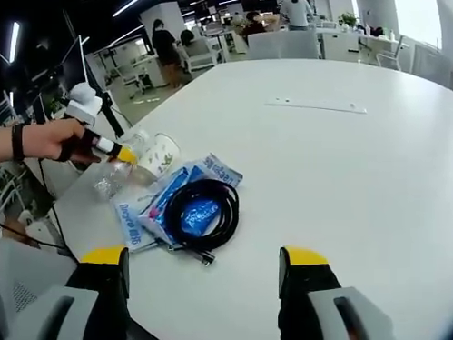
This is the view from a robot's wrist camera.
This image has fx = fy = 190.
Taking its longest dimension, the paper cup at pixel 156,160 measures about 82 mm.
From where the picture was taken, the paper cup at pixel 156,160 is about 360 mm away.
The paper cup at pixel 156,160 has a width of 54 mm.
